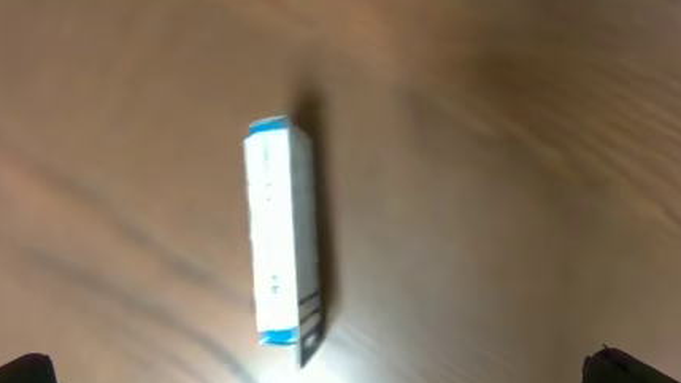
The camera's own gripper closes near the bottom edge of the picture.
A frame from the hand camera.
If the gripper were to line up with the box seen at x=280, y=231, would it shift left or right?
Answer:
Left, no doubt.
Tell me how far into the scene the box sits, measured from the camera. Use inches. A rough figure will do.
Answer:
Roughly 12in from the viewpoint.
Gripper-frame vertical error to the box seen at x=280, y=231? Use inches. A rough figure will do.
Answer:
Go 3in down.
